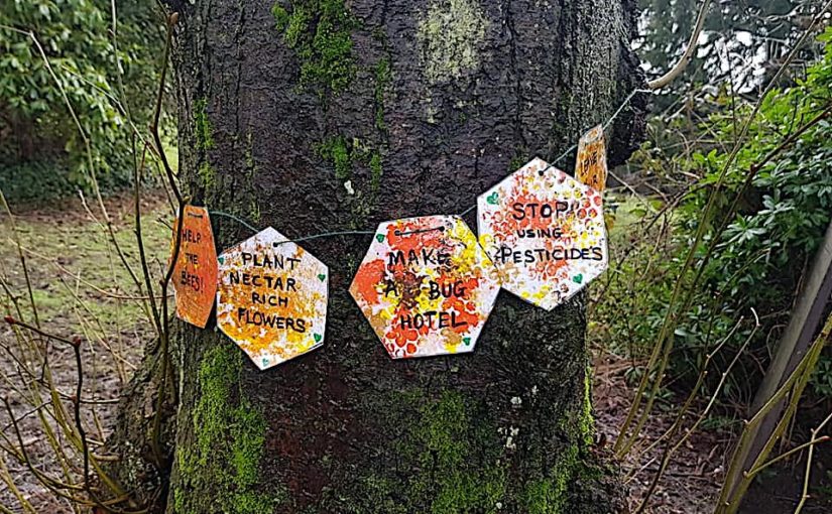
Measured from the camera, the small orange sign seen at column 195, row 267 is 147 centimeters away.
